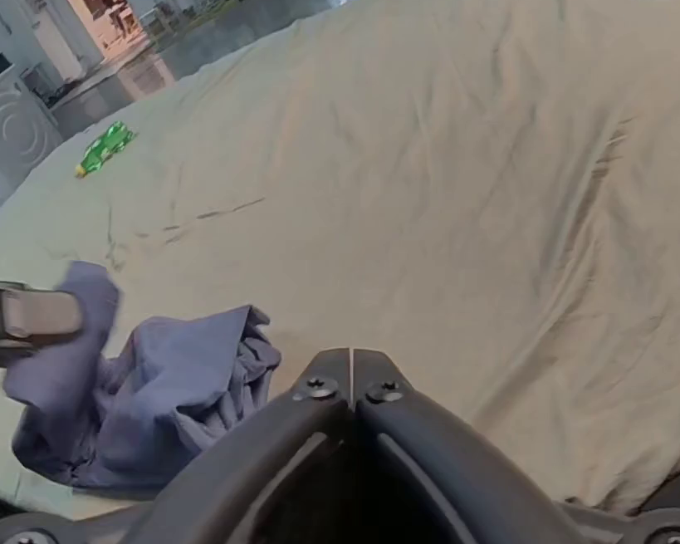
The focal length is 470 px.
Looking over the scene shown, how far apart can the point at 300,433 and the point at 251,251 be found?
0.418 metres

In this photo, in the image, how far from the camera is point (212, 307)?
455 millimetres

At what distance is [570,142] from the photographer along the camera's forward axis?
1.246 feet

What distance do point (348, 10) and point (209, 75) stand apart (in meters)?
0.395

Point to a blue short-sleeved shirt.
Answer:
(153,395)

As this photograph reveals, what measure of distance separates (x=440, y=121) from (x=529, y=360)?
30.7 centimetres

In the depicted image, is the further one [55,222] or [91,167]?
[91,167]

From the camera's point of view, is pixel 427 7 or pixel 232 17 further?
pixel 232 17

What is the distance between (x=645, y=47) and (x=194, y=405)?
0.549 metres

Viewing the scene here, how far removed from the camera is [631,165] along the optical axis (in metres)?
0.329

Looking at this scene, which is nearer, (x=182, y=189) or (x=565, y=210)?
(x=565, y=210)

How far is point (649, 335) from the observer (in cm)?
24.8

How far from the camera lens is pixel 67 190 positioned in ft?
3.189

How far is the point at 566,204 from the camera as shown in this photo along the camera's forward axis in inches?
13.42

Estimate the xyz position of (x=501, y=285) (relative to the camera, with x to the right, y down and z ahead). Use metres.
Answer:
(0.114, 0.013, 0.328)

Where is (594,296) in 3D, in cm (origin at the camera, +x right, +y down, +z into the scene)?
(16.5, 2.4, 28.4)

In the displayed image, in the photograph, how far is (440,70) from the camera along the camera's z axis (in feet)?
1.873

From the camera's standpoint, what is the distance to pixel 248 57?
3.436 feet
